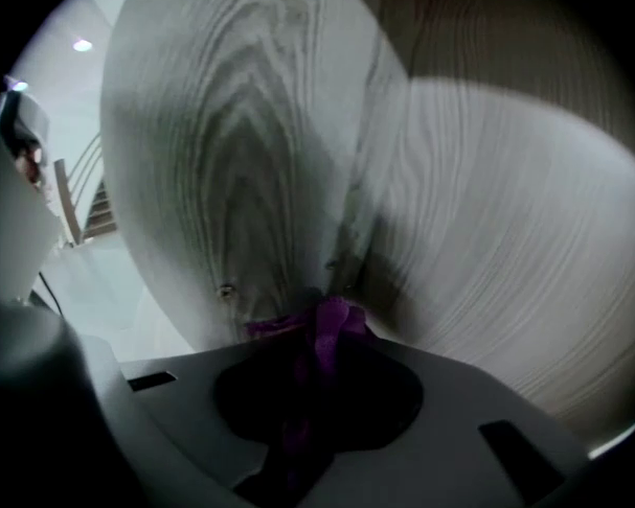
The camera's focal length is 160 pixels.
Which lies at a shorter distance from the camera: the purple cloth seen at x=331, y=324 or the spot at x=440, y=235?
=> the spot at x=440, y=235
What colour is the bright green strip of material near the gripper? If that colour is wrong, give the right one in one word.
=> Purple
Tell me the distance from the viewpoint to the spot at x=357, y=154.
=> 6.8 cm
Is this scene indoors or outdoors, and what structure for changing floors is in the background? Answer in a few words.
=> Indoors, with a staircase.
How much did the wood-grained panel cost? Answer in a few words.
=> Can't tell from the photo.
